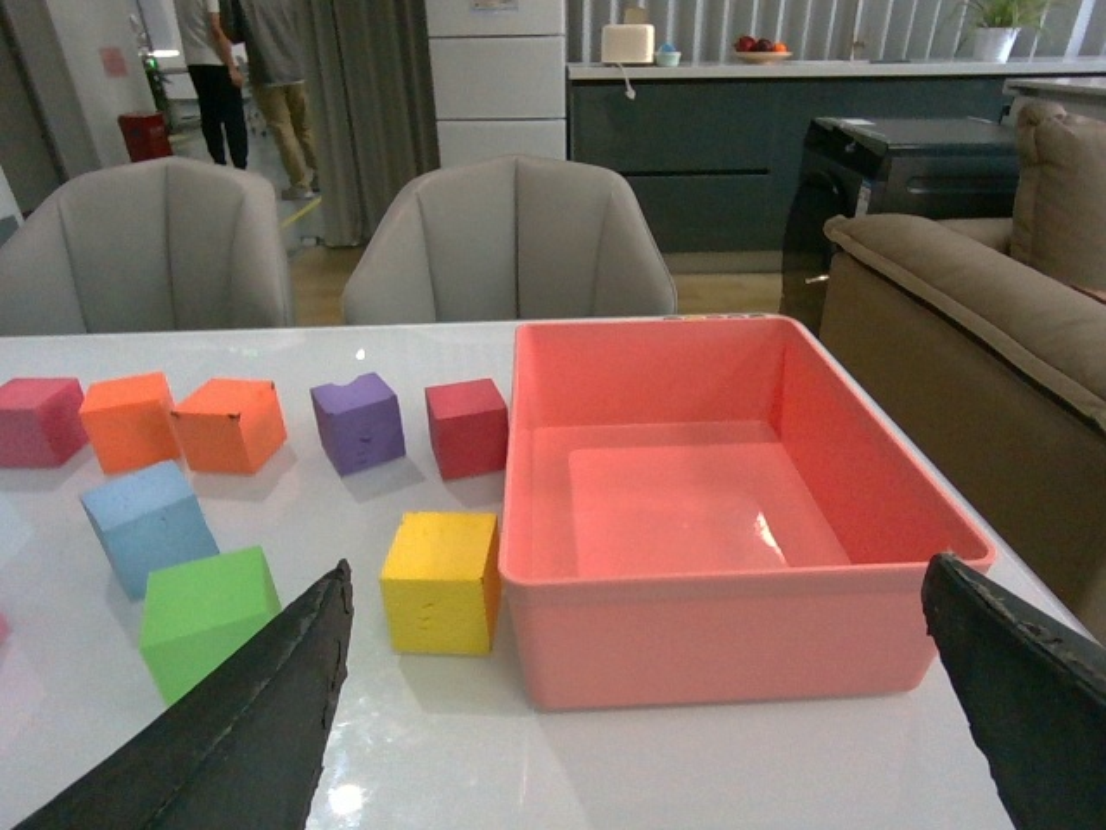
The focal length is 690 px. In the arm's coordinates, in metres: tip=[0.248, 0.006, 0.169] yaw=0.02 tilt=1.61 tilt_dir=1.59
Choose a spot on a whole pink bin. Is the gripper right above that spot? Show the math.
Whole pink bin: at (726, 632)
Going straight down, the gripper lands: below the image
Offset right in the image ≈ 0.071 m
Offset up in the image ≈ 0.177 m
Image right, in the arm's axes = (cos(yaw), sin(yaw)) = (cos(0.02), sin(0.02)) = (1.000, 0.020)
Image up, in the arm's axes = (-sin(yaw), cos(yaw)) = (-0.020, 1.000)
Move = offset right × image right + offset up × image up = 0.071 × (1.000, 0.020) + 0.177 × (-0.020, 1.000) = (0.067, 0.178) m
Target = tip + move = (0.248, 0.006) + (0.067, 0.178) = (0.315, 0.184) m
Distance to move = √(0.067² + 0.178²) = 0.190 m
Lined up (within 0.02 m)? 0.190 ≥ 0.02, so no
